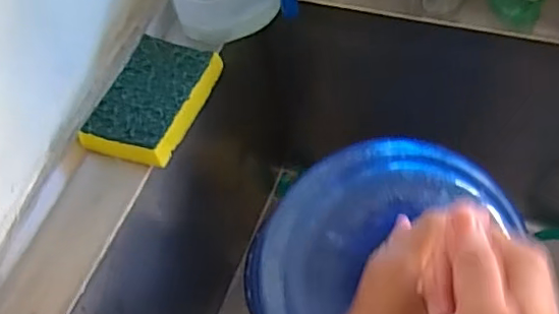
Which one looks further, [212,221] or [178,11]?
[212,221]

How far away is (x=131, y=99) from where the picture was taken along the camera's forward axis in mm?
646

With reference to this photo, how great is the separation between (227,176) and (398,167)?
45.4 centimetres

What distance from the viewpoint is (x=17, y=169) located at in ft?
1.95

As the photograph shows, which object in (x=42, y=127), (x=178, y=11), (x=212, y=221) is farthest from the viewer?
(x=212, y=221)

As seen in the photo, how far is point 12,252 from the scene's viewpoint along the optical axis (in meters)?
0.58

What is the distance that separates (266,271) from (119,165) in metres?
0.21

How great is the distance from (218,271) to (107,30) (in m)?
0.40

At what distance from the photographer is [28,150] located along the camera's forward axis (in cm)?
60.8

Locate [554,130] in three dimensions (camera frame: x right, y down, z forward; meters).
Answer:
(0.438, -0.041, 0.944)

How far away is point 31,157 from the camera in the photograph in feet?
2.01

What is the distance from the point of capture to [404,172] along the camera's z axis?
0.53 m

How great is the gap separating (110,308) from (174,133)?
0.612 ft

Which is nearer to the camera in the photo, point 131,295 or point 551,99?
point 131,295

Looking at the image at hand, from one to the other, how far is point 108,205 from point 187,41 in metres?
0.25

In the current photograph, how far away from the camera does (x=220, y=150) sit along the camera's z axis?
35.38 inches

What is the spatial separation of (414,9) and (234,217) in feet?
1.45

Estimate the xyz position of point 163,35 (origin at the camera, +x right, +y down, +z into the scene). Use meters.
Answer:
(-0.140, -0.147, 0.756)

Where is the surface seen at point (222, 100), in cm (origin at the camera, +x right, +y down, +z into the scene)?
(-8.2, -8.2, 89.9)

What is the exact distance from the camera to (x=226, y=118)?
0.92 metres

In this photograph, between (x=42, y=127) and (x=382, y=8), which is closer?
(x=42, y=127)

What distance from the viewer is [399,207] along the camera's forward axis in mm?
517

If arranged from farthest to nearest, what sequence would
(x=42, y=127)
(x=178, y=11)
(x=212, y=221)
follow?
1. (x=212, y=221)
2. (x=178, y=11)
3. (x=42, y=127)
